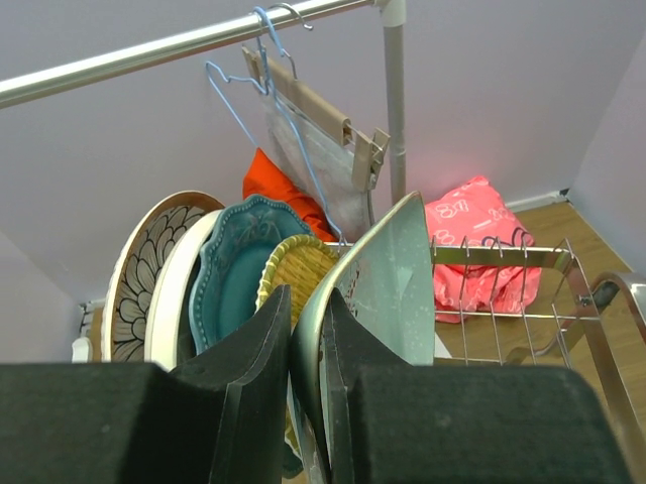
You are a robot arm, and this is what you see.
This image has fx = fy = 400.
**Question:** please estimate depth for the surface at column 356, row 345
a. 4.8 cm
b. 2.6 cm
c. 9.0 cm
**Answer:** c

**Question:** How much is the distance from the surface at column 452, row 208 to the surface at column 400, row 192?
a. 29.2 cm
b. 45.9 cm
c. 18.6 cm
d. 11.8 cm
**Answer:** a

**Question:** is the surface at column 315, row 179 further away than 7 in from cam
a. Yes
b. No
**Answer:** a

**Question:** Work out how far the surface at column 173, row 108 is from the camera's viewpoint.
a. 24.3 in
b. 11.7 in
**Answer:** a

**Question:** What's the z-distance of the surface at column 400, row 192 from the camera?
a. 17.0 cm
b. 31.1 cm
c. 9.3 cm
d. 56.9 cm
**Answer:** d

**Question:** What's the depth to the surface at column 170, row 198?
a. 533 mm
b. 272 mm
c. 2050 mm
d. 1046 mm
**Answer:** b

